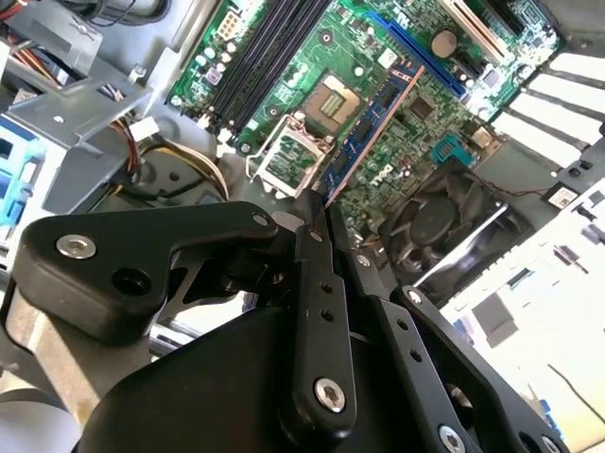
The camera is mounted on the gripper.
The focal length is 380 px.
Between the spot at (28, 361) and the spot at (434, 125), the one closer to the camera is the spot at (28, 361).
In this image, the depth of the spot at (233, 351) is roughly 7 cm.
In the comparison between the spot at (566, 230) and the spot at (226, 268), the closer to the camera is the spot at (226, 268).
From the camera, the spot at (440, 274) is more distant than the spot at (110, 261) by 19 cm.
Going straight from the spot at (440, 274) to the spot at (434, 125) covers 16 cm.
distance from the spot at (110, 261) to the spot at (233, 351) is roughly 3 cm
